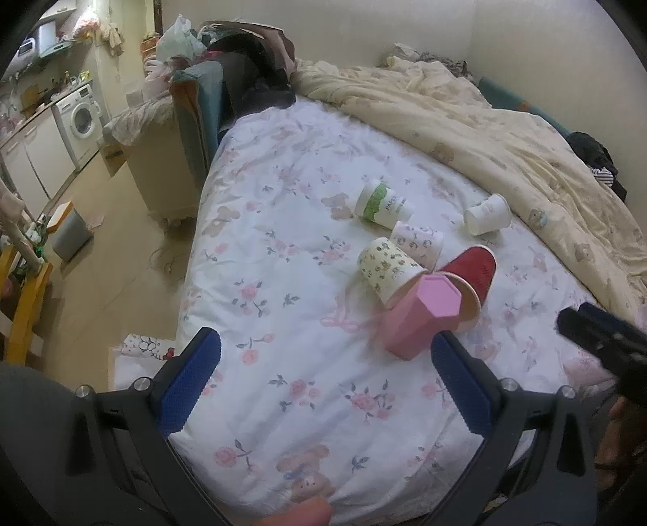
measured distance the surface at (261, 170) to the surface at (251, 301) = 27.7 centimetres
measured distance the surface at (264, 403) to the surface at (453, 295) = 21.3 centimetres
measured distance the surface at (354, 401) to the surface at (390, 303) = 12.0 centimetres
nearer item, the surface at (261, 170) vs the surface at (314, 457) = the surface at (314, 457)
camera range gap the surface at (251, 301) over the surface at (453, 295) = 7.0 centimetres
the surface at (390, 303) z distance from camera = 28.2 centimetres
